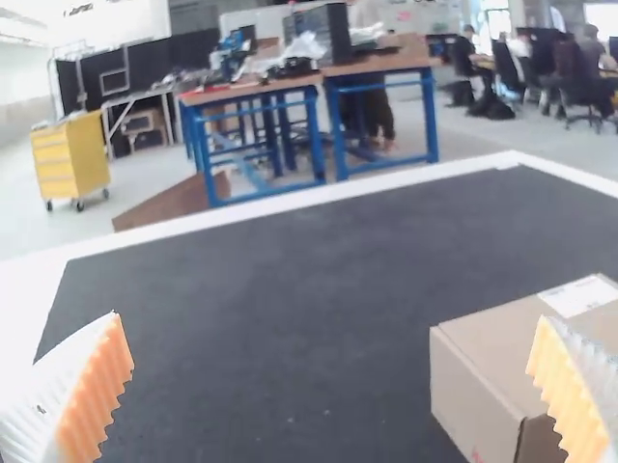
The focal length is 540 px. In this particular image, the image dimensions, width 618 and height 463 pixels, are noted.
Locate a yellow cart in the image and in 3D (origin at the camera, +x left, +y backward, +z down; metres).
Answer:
(68, 155), at (2.439, -4.285, -0.785)

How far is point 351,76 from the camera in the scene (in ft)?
10.914

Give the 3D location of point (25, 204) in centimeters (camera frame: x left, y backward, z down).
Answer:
(348.7, -507.3, -42.1)

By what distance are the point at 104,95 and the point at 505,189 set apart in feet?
24.266

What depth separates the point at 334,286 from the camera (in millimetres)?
676

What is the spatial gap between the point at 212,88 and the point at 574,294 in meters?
2.947

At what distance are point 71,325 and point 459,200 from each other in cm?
69.1

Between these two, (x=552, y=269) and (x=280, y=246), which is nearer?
(x=552, y=269)

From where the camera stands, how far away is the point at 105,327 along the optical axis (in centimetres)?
11.7

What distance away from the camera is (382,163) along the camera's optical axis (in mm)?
3825

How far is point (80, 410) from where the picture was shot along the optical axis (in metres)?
0.093

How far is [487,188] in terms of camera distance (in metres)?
1.004

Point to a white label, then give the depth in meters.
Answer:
(579, 294), 0.393 meters

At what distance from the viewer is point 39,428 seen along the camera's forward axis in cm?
8.1

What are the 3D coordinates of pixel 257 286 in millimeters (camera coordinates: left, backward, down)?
(101, -703, 61)

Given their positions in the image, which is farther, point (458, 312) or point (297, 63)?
point (297, 63)

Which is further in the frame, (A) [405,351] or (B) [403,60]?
(B) [403,60]

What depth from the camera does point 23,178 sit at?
6.754 meters

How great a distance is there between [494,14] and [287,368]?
7238 mm
